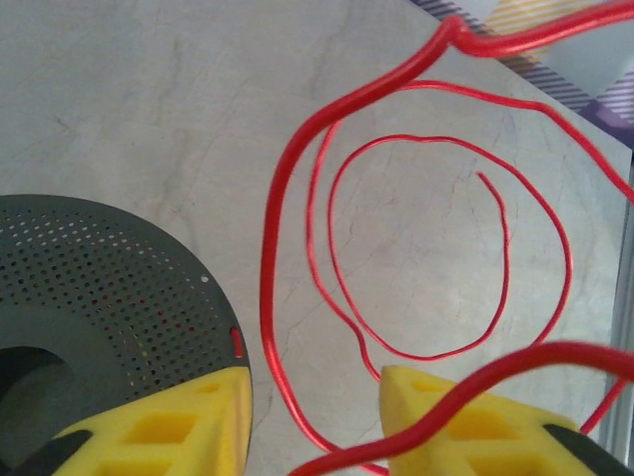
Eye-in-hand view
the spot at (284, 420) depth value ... 0.24 metres
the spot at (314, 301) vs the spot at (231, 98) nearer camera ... the spot at (314, 301)
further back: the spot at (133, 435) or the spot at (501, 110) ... the spot at (501, 110)
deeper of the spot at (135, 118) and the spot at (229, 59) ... the spot at (229, 59)
